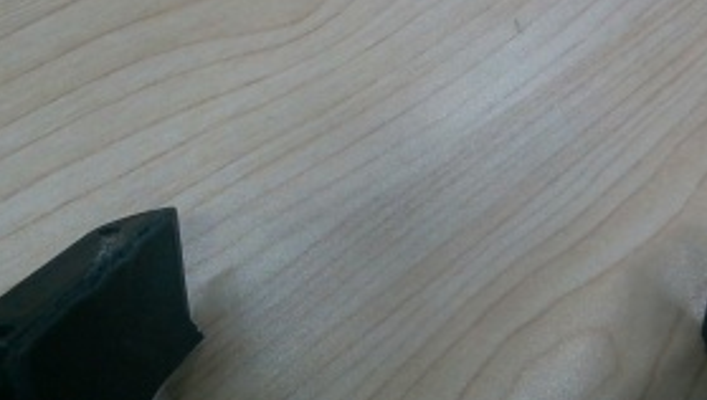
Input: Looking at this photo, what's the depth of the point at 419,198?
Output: Roughly 10.7 cm
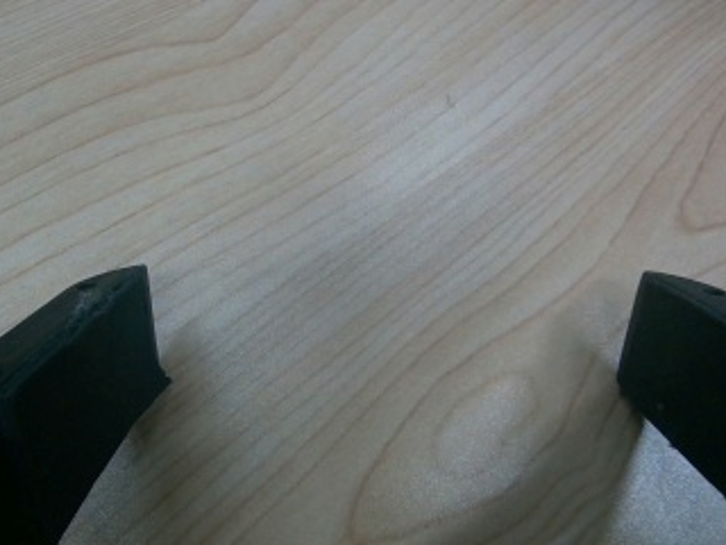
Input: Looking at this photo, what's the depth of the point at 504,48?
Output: Roughly 13.7 cm
